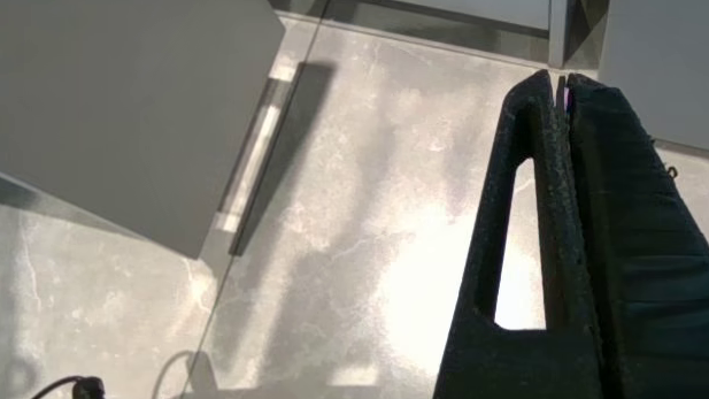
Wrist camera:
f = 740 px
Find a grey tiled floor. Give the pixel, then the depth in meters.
(x=340, y=251), 0.906m
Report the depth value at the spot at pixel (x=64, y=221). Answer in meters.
1.001m
